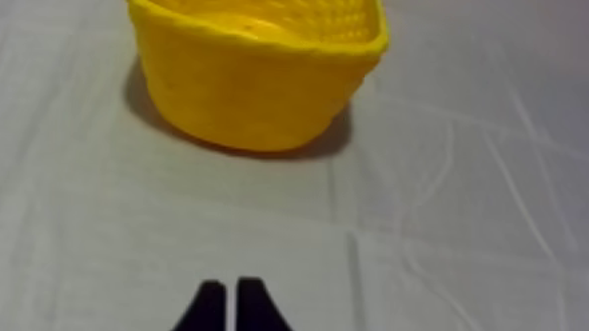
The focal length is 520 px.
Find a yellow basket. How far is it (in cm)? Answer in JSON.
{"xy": [281, 76], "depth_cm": 31.2}
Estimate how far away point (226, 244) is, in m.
0.32
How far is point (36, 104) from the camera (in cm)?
36.6
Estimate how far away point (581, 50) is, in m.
0.65
